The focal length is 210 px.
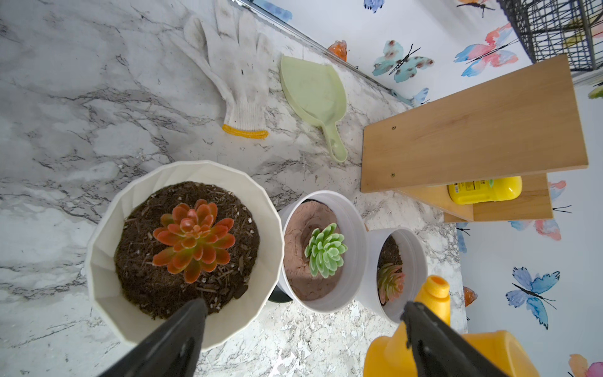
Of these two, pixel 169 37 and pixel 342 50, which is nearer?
pixel 169 37

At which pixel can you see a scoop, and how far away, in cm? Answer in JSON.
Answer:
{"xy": [313, 95], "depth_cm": 41.8}

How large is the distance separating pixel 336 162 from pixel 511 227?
24.32 inches

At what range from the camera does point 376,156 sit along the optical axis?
451mm

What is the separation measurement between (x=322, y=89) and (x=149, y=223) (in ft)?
1.23

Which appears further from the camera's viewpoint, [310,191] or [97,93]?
[310,191]

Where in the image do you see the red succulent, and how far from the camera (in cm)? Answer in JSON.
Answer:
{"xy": [192, 237], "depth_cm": 17.9}

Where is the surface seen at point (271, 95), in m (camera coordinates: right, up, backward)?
(-0.058, 0.158, -0.371)

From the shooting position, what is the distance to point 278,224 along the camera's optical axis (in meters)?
0.21

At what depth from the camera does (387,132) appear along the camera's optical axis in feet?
1.47

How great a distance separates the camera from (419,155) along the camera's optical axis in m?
0.39

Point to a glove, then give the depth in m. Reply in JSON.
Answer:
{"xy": [234, 74], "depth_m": 0.322}

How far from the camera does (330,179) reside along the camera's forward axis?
1.382 ft

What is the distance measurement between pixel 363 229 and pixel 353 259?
1.73 inches

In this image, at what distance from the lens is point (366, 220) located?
46.1 centimetres

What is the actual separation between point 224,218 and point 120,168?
146 mm

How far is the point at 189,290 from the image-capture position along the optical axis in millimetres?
196

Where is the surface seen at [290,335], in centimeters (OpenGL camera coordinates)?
(-2.1, -20.9, -33.0)

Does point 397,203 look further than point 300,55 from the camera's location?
Yes

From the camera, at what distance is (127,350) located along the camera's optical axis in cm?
22.6
